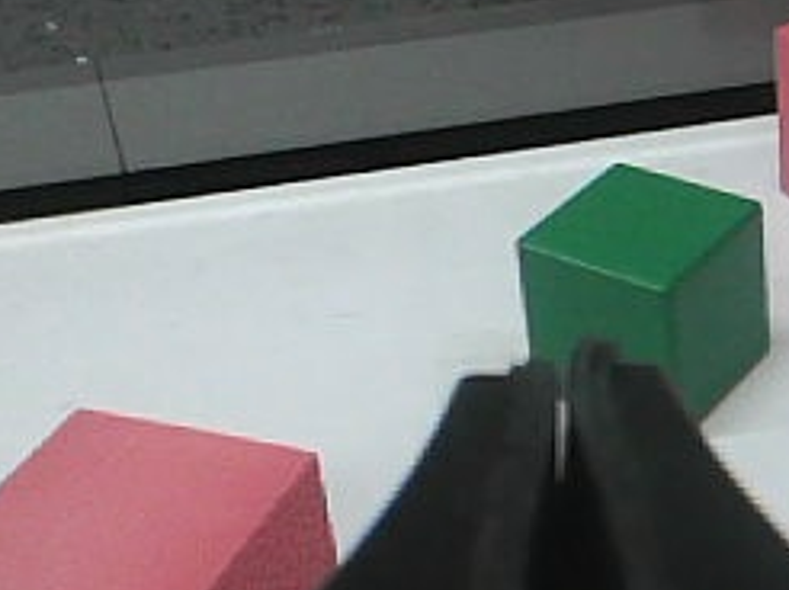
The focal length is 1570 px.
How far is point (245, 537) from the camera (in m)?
0.305
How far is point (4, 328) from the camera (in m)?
0.489
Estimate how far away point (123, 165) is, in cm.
55.1
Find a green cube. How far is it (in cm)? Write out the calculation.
Pixel: (643, 261)
Endpoints: (522, 234), (766, 323)
Apparent size = sqrt((766 - 522)^2 + (323 - 234)^2) = 260 px
True size: about 7.2 cm
Depth = focal length * true size / apparent size = 1570 * 7.2 / 260 = 43.5 cm
